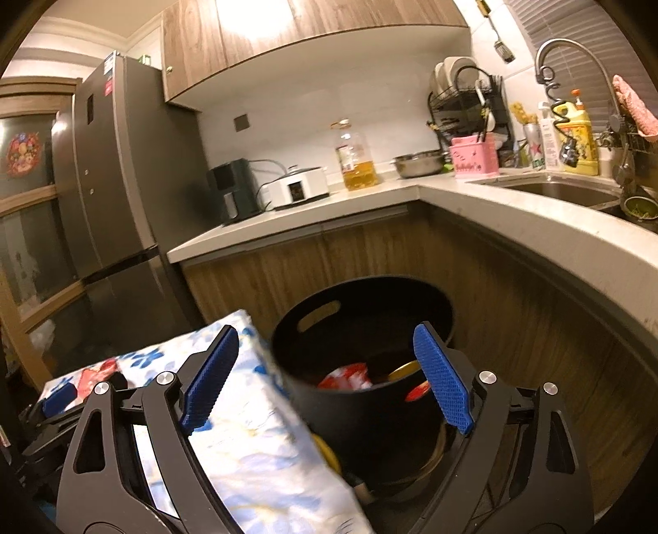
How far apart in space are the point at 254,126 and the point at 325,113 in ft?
1.295

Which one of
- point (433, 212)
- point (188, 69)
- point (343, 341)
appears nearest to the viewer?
point (343, 341)

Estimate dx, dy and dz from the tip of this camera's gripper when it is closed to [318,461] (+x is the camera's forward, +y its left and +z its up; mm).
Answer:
(89, 10, -192)

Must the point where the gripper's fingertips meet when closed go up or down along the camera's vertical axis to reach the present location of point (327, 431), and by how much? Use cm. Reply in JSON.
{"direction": "down", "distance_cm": 15.6}

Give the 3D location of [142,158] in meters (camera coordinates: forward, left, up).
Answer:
(0.750, 0.748, 0.418)

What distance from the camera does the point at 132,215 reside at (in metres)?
0.709

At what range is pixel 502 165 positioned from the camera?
2.576 ft

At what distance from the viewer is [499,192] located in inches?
13.89

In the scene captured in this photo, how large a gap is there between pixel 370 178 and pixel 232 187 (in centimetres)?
64.6

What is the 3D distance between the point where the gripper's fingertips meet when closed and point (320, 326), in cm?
26.5

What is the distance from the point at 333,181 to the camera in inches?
50.41

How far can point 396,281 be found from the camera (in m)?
0.360

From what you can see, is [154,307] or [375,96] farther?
[375,96]

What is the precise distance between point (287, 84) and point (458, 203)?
119.5 centimetres

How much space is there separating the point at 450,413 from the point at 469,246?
1.691 ft

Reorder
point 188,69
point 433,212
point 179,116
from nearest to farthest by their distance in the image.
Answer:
point 433,212
point 188,69
point 179,116

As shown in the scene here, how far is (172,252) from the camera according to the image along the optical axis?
2.844 ft

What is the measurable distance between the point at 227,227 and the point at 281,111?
28.30 inches

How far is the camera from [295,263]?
2.848ft

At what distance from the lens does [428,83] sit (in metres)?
1.046

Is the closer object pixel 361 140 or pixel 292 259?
pixel 292 259

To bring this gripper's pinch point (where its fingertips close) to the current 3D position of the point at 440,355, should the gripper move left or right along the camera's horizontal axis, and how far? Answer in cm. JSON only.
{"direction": "right", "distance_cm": 4.3}

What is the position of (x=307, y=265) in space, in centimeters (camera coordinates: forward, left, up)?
(86.7, 6.4, -1.6)

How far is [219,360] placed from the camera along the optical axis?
0.292 ft

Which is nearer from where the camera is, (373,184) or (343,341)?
(343,341)

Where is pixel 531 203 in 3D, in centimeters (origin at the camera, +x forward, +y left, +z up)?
(24.9, -27.9, 7.9)

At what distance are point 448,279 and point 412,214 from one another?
0.245 metres
